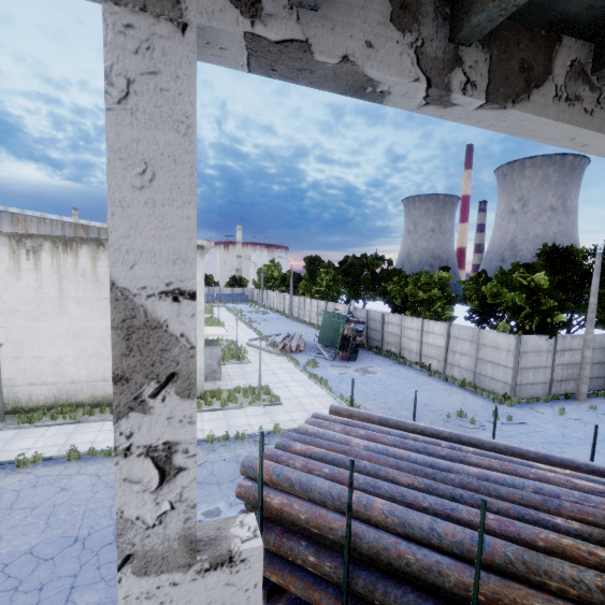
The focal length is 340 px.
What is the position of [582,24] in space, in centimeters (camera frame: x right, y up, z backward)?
(193, 190, -240)

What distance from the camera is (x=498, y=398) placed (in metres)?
18.9

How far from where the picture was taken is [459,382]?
72.5 ft

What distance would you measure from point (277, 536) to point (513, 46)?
6027 mm

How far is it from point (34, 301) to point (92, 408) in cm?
550

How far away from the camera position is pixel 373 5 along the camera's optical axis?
1.95m

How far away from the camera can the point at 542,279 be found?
2087cm

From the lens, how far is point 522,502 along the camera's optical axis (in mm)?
4380

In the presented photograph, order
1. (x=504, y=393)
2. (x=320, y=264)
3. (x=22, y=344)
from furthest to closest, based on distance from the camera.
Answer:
(x=320, y=264)
(x=504, y=393)
(x=22, y=344)

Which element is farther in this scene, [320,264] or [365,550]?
[320,264]

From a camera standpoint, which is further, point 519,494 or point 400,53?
point 519,494

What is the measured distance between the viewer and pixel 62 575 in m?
7.18

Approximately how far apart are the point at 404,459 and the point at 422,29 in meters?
5.57

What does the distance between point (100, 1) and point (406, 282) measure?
33.5m

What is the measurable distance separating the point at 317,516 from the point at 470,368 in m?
20.8

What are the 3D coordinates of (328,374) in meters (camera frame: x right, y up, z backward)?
(1.82, -5.09, -23.63)

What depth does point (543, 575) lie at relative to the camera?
3.33 metres

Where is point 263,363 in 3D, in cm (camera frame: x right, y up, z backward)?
(-292, -478, -2613)

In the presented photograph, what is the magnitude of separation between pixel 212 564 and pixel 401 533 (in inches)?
124

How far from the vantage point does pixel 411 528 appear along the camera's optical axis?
13.2ft

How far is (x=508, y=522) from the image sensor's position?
3.90 m

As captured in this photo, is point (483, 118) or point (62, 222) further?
point (62, 222)

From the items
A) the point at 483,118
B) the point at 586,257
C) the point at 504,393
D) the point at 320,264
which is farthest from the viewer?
the point at 320,264
